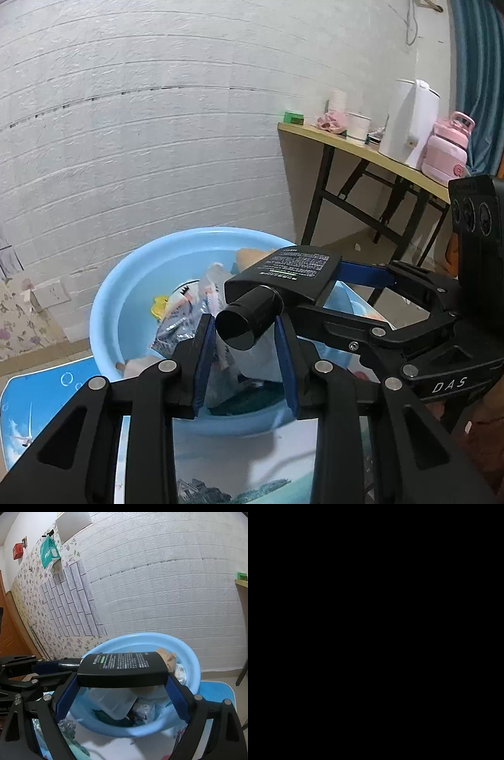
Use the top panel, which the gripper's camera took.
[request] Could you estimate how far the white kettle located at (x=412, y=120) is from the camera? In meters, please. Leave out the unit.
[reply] 0.352
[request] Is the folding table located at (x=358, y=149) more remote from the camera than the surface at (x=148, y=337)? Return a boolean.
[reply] true
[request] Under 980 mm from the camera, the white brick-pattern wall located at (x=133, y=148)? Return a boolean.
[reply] true
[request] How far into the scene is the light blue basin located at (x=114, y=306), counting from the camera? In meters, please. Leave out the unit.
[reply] 0.210
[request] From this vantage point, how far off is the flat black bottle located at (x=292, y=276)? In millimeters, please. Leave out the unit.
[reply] 131
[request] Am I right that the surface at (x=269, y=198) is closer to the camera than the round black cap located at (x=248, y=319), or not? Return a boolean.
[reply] false
